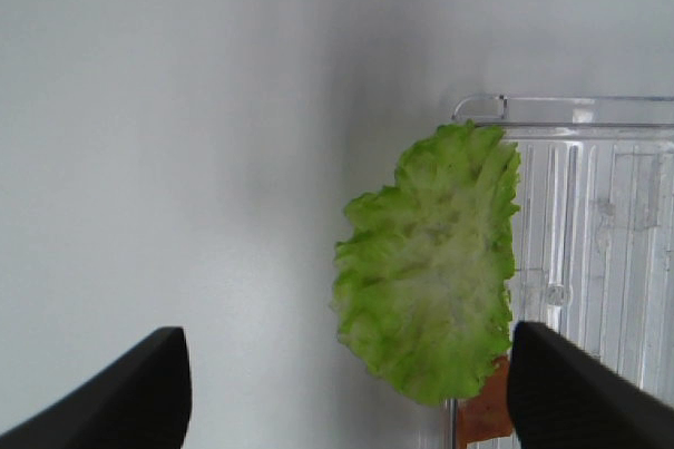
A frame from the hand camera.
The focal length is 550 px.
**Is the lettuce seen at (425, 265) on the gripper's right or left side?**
Right.

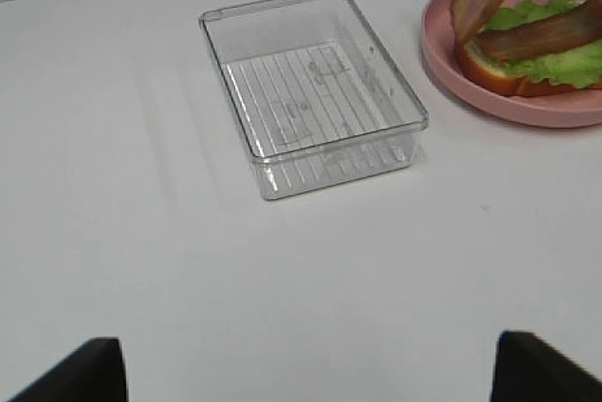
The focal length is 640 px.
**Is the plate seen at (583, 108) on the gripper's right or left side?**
Right.

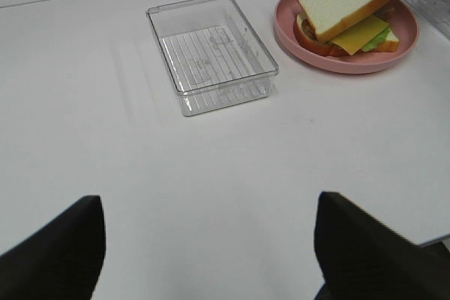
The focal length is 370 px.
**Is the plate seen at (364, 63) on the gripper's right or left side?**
Right.

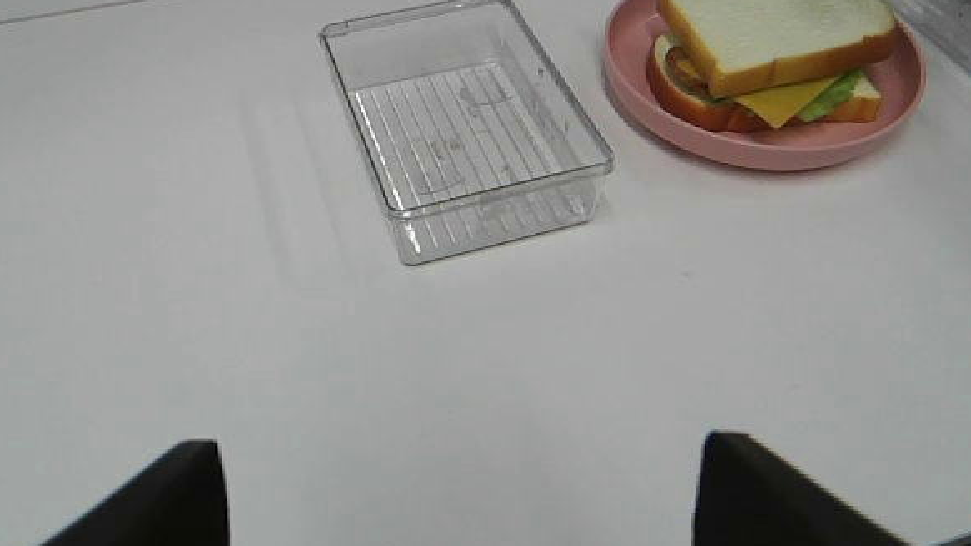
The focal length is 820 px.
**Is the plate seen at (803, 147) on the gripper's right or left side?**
Right.

